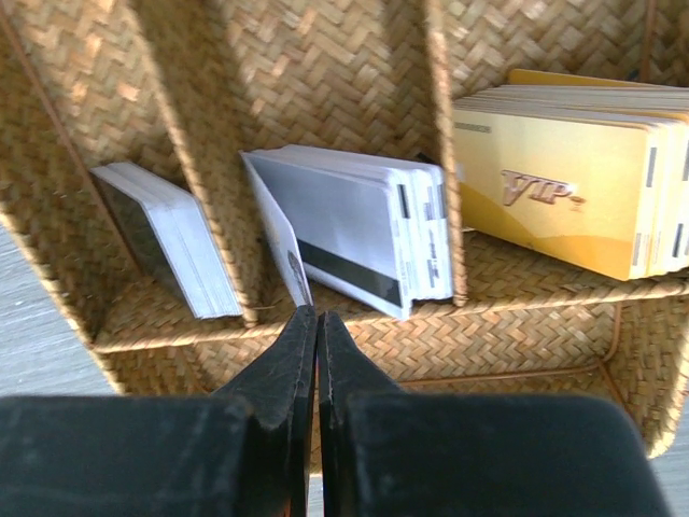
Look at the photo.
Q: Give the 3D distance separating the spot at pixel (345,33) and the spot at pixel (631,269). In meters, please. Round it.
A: 0.14 meters
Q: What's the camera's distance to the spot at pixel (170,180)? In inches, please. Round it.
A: 9 inches
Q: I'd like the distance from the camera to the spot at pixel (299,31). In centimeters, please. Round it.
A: 19 centimeters
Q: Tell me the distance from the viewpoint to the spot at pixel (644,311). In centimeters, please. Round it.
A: 22 centimeters
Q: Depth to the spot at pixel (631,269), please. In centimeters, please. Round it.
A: 16 centimeters
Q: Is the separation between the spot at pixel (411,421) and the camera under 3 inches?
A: Yes
